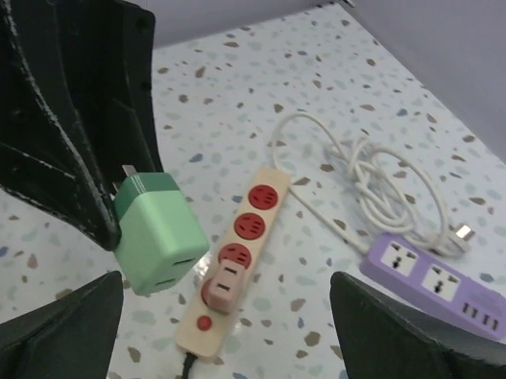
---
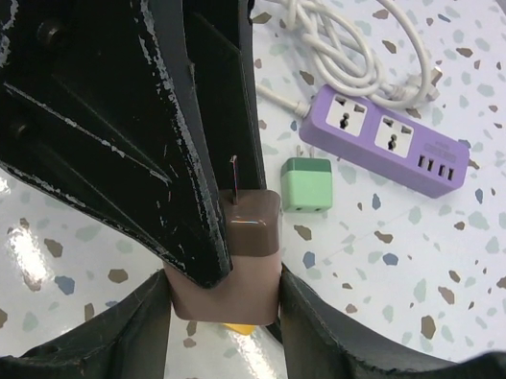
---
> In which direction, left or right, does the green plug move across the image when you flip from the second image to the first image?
left
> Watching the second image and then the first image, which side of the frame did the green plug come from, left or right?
right
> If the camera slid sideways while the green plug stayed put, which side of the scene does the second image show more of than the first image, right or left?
left
